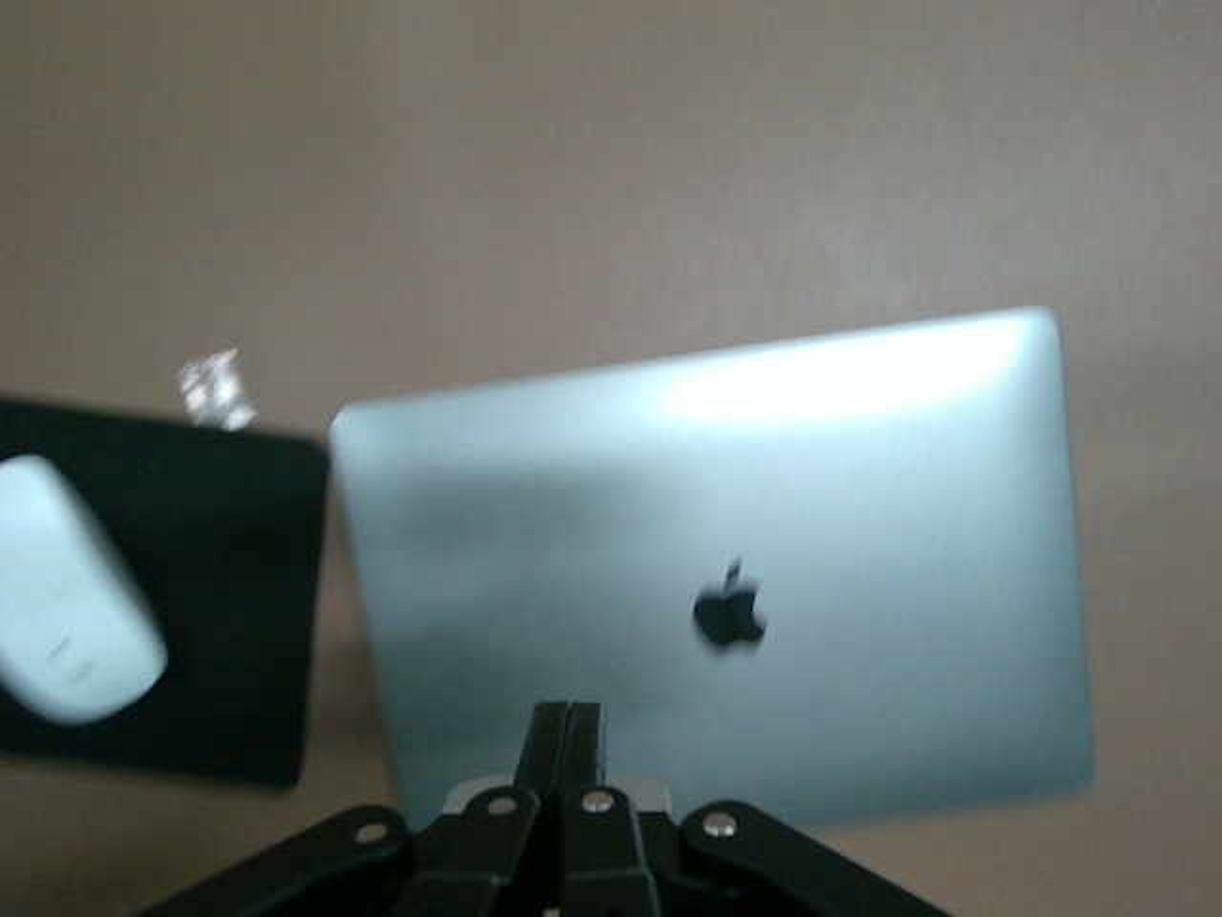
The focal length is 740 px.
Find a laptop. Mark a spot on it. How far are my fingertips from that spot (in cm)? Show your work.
Where the fingertips would meet: at (570, 746), depth ≈ 16.4 cm
Laptop: at (791, 553), depth ≈ 31.5 cm
Forward = object depth - fingertip depth = 31.5 - 16.4 = 15.1 cm
Right of the fingertips ≈ 8.4 cm
Down from the fingertips ≈ -2.6 cm
Straight-line distance = sqrt(forward^2 + right^2 + down^2) = sqrt(15.1^2 + 8.4^2 + (-2.6)^2) = 17.5 cm
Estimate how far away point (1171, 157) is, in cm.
30.4
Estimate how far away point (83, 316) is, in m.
0.31
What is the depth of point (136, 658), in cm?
30.7
